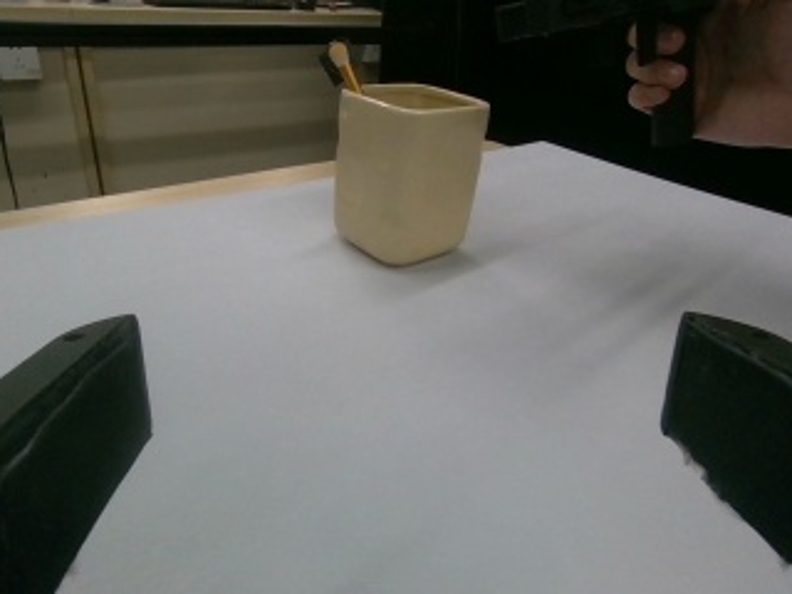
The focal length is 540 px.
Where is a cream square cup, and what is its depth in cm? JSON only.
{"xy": [412, 127], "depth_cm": 32.8}
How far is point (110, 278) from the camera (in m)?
0.345
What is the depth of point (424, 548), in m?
0.196
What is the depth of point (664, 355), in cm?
31.4
